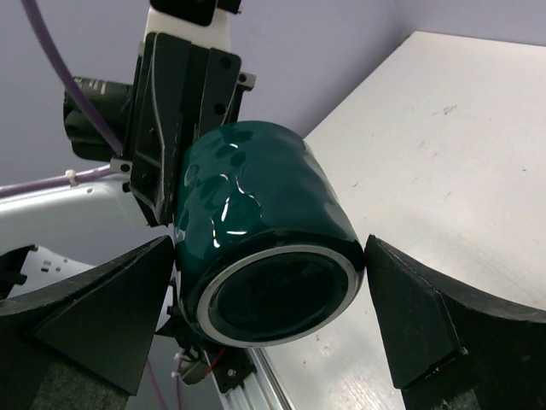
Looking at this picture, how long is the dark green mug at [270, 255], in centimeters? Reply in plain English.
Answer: From one end to the other, the dark green mug at [270, 255] is roughly 10.9 cm.
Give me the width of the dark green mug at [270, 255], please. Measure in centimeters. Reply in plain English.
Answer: A gripper closing on the dark green mug at [270, 255] needs an opening of about 7.3 cm.
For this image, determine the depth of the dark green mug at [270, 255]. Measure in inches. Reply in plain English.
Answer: The depth of the dark green mug at [270, 255] is 4.9 in.
